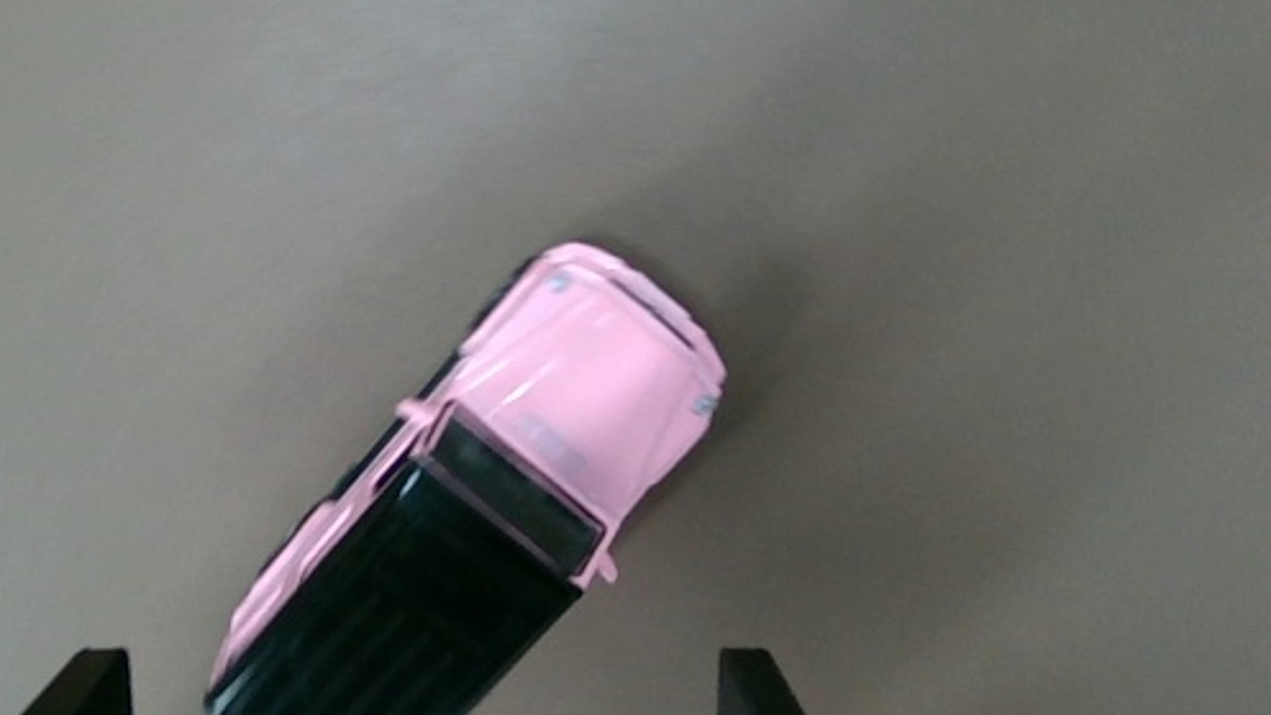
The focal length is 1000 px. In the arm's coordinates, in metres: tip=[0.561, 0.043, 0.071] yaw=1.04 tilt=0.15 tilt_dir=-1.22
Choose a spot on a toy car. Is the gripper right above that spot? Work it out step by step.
Toy car: pixel (477, 521)
Where the gripper would land: (444, 604)
Gap right in the image ≈ 0.007 m
Gap up in the image ≈ 0.017 m
Image right, in the arm's axes = (cos(yaw), sin(yaw)) = (cos(1.04), sin(1.04)) = (0.506, 0.862)
Image up, in the arm's axes = (-sin(yaw), cos(yaw)) = (-0.862, 0.506)
Move = gap right × image right + gap up × image up = 0.007 × (0.506, 0.862) + 0.017 × (-0.862, 0.506) = (-0.011, 0.015) m
Target = tip + move = (0.561, 0.043) + (-0.011, 0.015) = (0.550, 0.058) m
Distance to move = √((-0.011)² + 0.015²) = 0.019 m
Lined up (within 0.02 m)? 0.019 < 0.02, so yes
